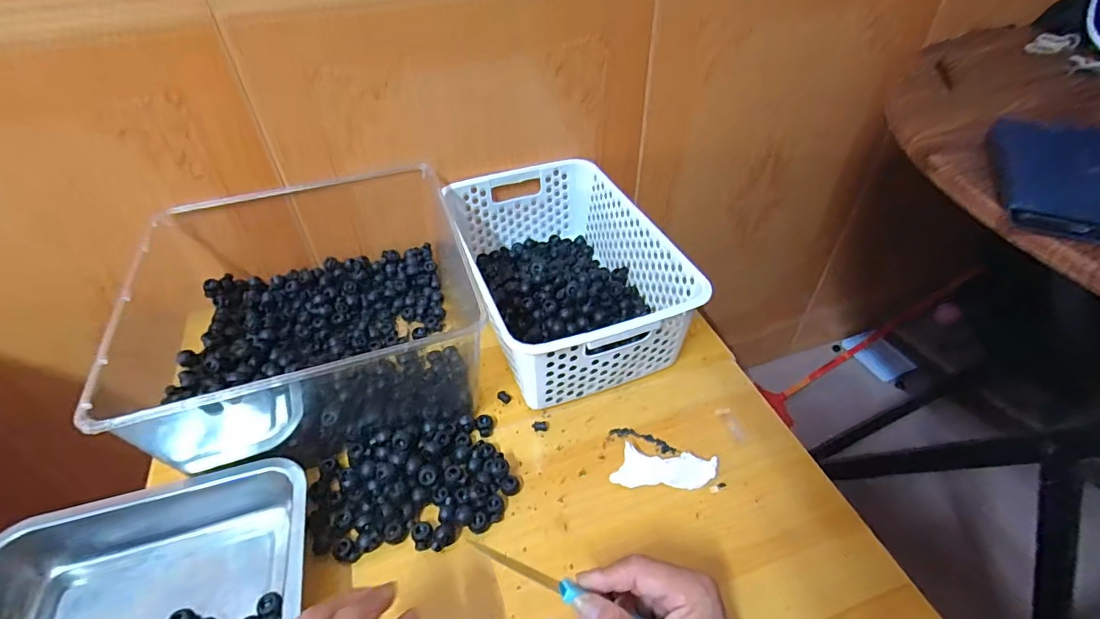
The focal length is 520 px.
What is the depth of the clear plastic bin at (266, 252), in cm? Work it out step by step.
Opposite edges: (84, 384), (483, 318)
True size ≈ 42.3 cm
Size in the image = sqrt((483 - 84)^2 + (384 - 318)^2) = 404 px
Depth = focal length * true size / size in the image = 520 * 42.3 / 404 = 54.4 cm
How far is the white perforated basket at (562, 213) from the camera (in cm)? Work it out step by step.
Opposite edges: (544, 162), (621, 384)
True size ≈ 27.2 cm
Size in the image = sqrt((621 - 544)^2 + (384 - 162)^2) = 235 px
Depth = focal length * true size / size in the image = 520 * 27.2 / 235 = 60.2 cm
